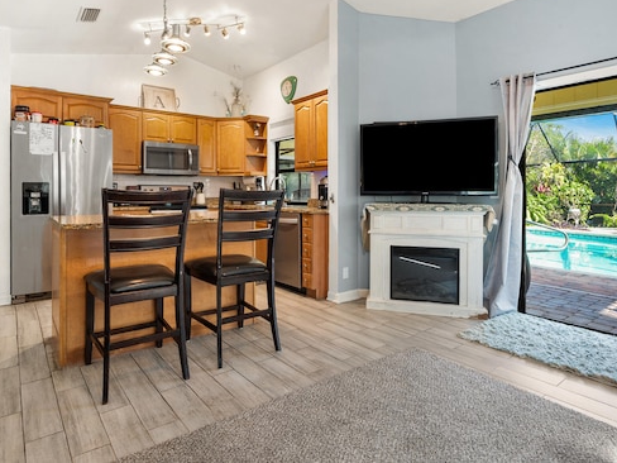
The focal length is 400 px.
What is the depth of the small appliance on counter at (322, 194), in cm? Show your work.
Edge pixels: (322, 177), (323, 207)
Real size ≈ 37.0 cm
Apparent size = sqrt((323 - 322)^2 + (207 - 177)^2) = 30 px
Distance from the camera = focal length * real size / apparent size = 400 * 37.0 / 30 = 493.3 cm
